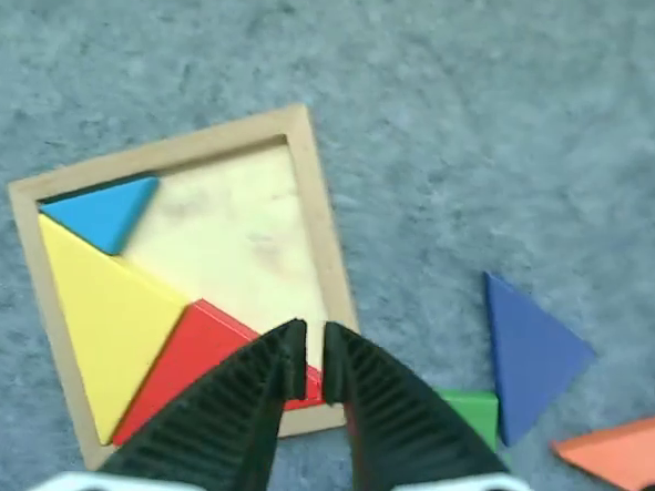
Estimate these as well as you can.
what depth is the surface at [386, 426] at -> 91 mm.
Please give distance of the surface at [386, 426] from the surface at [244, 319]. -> 116 mm.
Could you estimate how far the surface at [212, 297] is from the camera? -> 200 mm.
